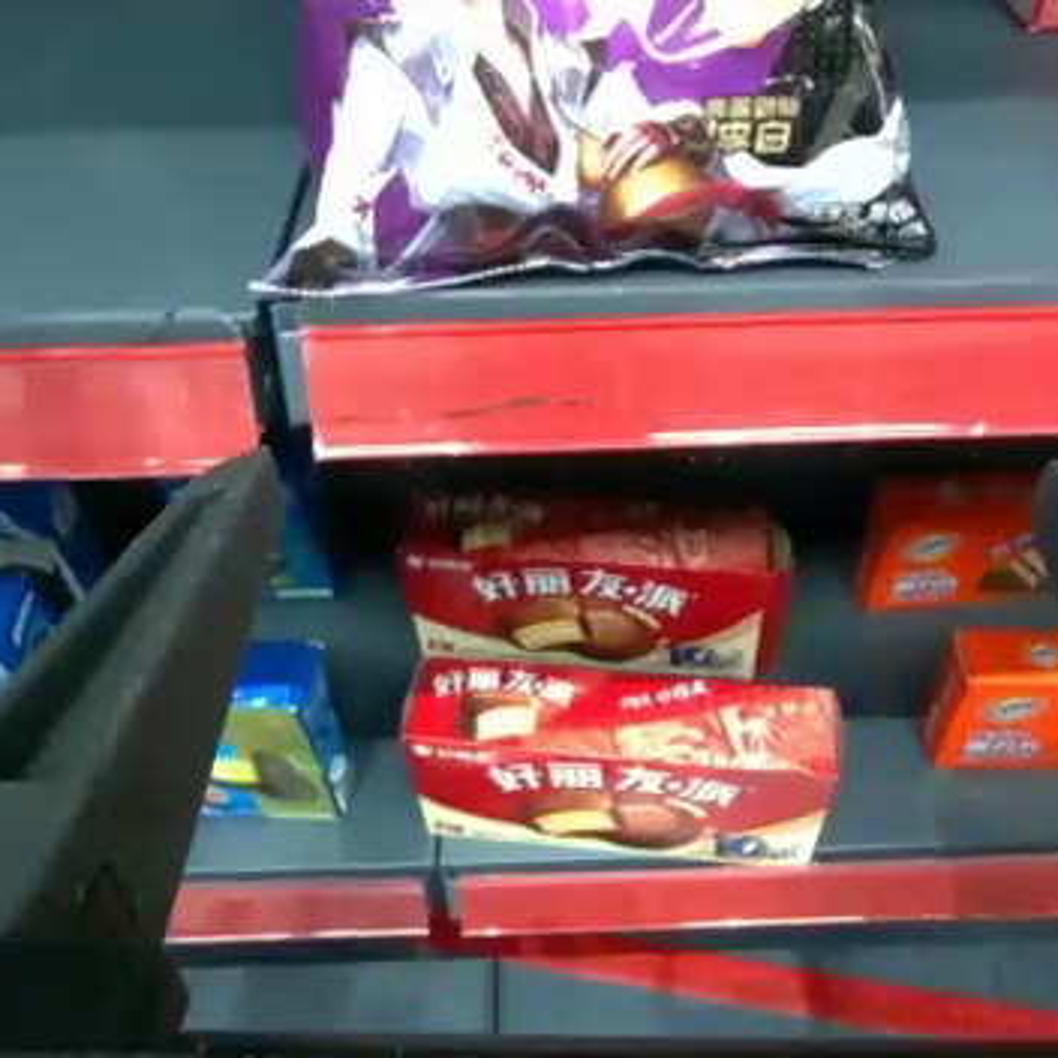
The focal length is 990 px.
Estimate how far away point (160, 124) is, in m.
0.380
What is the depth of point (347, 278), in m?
0.283
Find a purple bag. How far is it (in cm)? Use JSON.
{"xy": [599, 112], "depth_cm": 25.8}
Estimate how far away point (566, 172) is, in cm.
26.4
